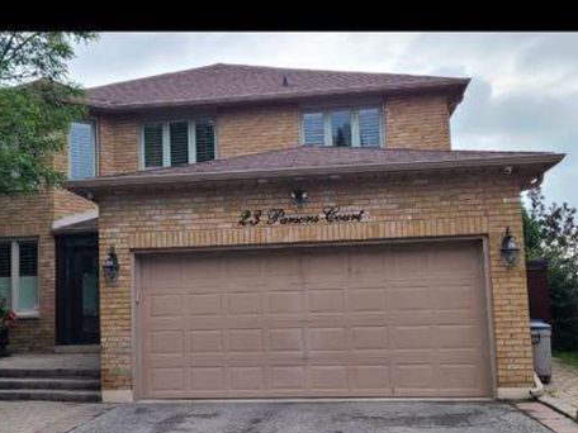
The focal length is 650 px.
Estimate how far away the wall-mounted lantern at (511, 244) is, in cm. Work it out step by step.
Endpoints: (512, 232), (506, 264)
Physical size ≈ 32.1 cm
Size in pixels = sqrt((512 - 506)^2 + (264 - 232)^2) = 33 px
Distance from the camera = focal length * physical size / size in pixels = 650 * 32.1 / 33 = 632.3 cm
